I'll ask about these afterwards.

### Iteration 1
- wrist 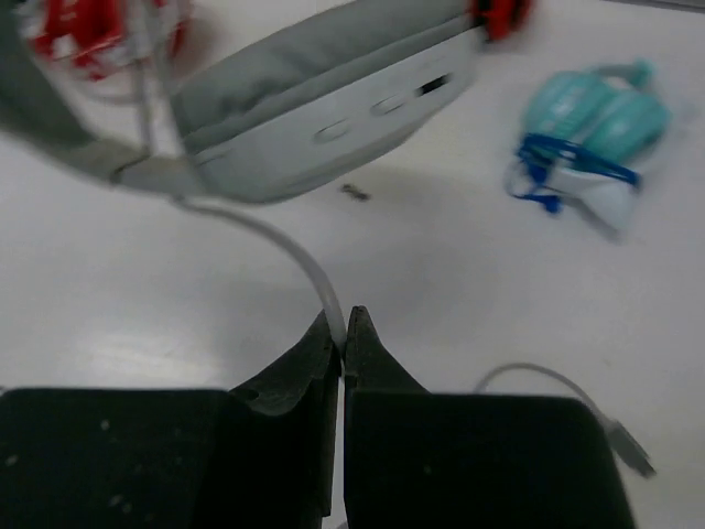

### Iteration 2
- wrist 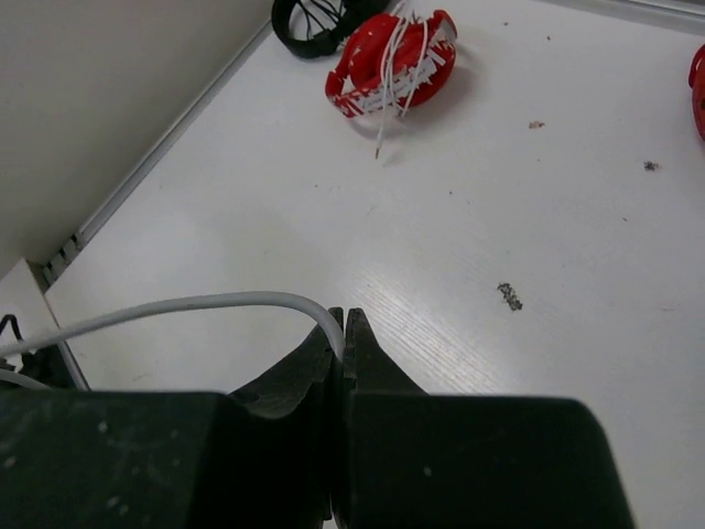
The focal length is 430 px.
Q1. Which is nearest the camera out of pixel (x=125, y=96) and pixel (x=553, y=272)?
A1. pixel (x=553, y=272)

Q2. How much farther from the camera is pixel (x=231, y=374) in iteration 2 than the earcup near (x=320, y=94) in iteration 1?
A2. 32.3 cm

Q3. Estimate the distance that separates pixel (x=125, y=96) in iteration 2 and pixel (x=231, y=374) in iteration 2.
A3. about 48.8 cm

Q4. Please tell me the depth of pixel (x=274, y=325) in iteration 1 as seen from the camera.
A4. about 37.1 cm

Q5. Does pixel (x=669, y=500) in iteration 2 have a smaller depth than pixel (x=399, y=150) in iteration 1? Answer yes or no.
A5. yes

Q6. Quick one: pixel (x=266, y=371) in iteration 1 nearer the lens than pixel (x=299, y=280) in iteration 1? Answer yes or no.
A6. yes

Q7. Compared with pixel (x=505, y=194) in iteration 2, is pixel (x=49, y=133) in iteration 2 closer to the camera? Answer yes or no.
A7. no

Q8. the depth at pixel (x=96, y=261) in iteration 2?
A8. about 62.4 cm

